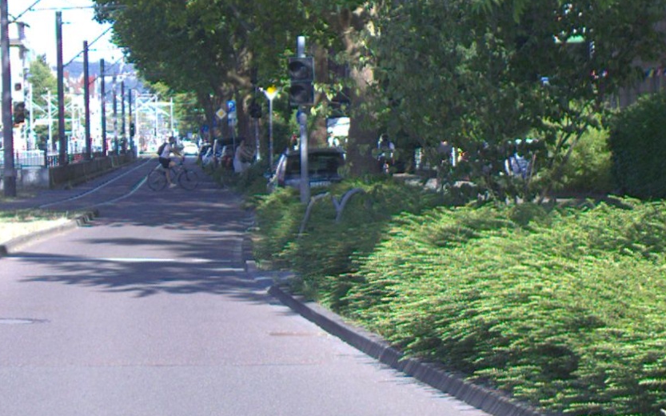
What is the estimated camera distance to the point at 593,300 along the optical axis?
15.0 metres

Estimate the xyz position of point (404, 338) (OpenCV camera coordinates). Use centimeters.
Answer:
(55, 100, 2131)

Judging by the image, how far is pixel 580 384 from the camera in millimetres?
15235

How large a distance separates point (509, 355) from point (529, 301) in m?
0.37

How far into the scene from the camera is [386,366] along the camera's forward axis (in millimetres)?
20823

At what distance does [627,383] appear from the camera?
13025 mm

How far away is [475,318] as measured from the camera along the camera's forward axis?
17.5 meters

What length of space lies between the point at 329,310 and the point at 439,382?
7973mm

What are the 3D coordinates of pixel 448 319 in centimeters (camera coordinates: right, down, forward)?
(79, 75, 1872)

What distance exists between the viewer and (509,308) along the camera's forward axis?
1656 cm

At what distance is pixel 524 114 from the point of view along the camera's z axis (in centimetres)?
2484

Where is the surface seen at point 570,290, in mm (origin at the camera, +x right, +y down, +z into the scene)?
(1341, 463, 15603)

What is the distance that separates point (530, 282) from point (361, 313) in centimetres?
897

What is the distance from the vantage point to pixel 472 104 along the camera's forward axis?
24306 mm

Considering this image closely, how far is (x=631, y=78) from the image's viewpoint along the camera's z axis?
2574 centimetres

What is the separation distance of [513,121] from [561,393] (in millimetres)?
10228
